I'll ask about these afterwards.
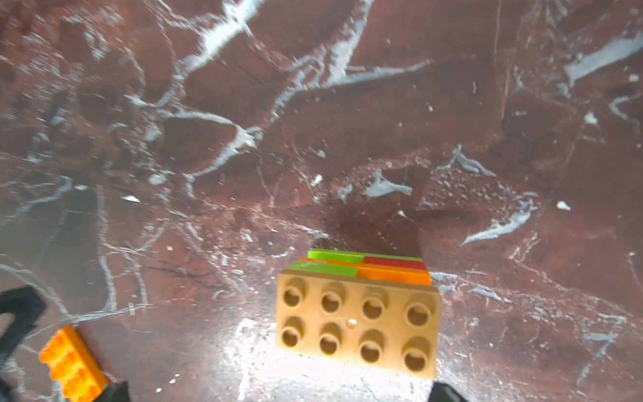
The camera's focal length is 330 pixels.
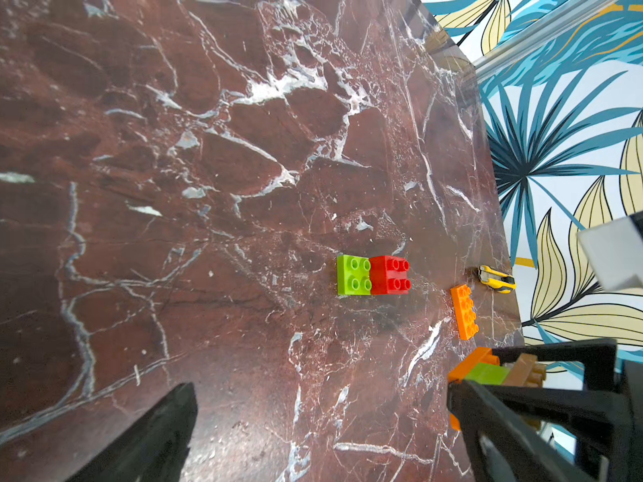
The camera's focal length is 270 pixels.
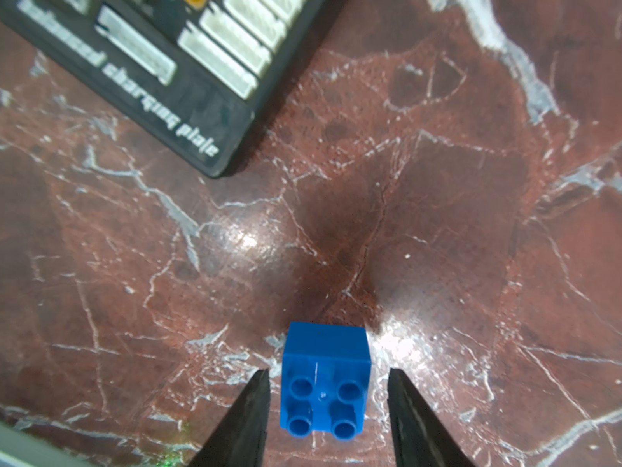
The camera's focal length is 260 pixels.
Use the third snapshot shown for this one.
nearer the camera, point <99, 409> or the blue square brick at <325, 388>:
the blue square brick at <325, 388>
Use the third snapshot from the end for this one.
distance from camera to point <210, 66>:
0.216 m
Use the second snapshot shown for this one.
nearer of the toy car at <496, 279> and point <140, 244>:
point <140, 244>
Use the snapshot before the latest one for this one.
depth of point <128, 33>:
0.159 m
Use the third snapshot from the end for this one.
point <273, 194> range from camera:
0.211 m
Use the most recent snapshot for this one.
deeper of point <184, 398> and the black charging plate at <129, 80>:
point <184, 398>
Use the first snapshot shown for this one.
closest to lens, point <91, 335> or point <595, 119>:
point <595, 119>
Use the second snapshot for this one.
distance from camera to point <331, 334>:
0.220 m
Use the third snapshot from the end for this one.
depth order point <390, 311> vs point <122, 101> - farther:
point <122, 101>
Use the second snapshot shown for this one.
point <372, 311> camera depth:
0.256 m
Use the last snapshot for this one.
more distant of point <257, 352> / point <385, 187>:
point <257, 352>
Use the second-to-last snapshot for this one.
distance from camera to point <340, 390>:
0.216 m
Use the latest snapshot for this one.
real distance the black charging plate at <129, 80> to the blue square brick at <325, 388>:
0.104 m
